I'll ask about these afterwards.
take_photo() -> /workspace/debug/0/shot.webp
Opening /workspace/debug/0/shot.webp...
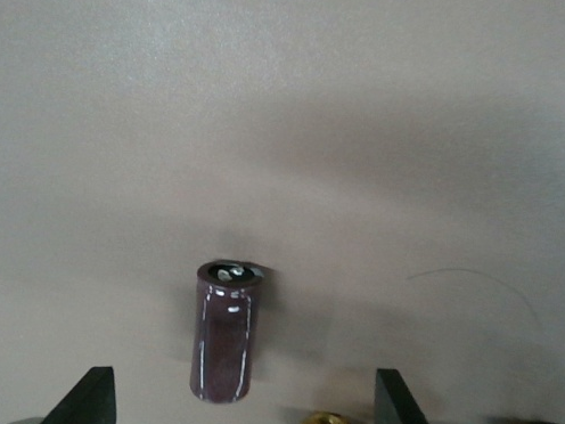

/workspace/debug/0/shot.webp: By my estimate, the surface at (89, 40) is 0.194 m from the camera.
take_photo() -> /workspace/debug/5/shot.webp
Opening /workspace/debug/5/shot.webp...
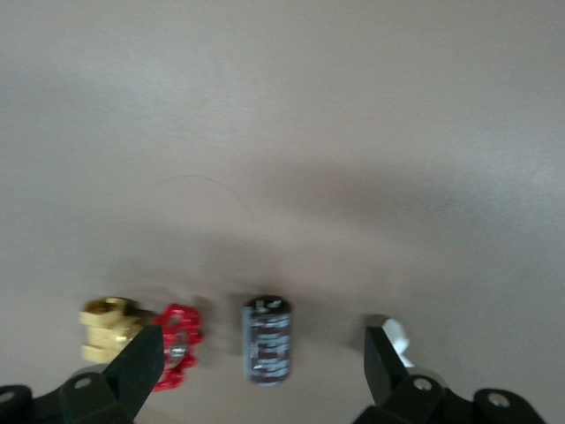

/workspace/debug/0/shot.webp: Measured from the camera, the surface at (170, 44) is 0.191 m away.
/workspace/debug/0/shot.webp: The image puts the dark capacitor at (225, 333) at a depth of 0.191 m.
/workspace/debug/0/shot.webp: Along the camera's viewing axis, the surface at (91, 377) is 0.136 m out.
